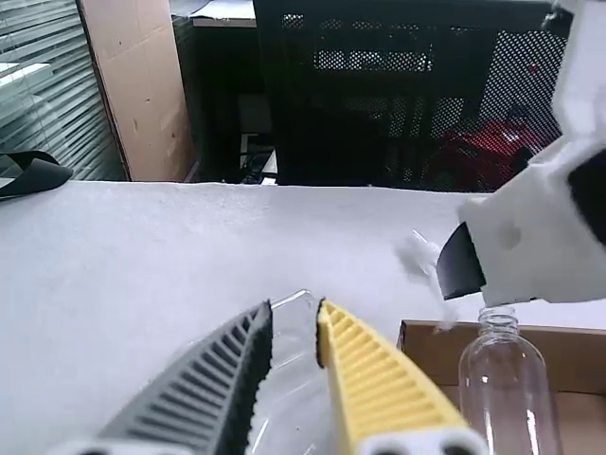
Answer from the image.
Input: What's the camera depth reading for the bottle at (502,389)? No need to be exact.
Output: It's roughly 19 cm from the lens.
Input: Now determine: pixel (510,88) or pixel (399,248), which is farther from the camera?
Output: Pixel (510,88) is further away.
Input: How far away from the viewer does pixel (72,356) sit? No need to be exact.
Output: It's roughly 28 cm from the lens.
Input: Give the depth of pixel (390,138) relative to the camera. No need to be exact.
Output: 56 cm from the camera.
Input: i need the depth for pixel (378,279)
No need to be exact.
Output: That's 34 cm.
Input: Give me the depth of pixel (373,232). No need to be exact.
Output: Roughly 39 cm from the viewpoint.
